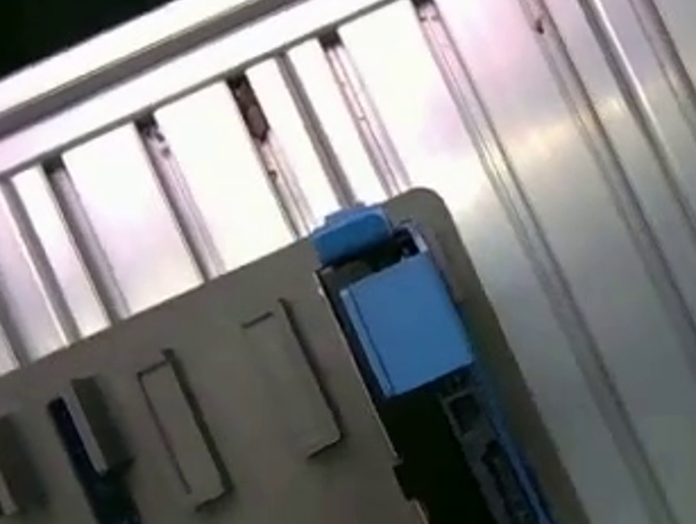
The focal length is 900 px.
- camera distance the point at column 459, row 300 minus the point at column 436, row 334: 6.0 inches
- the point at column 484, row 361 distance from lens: 13.5 inches
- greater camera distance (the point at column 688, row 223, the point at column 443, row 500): The point at column 688, row 223
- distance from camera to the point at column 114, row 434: 13.6 inches
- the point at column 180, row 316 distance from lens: 13.9 inches
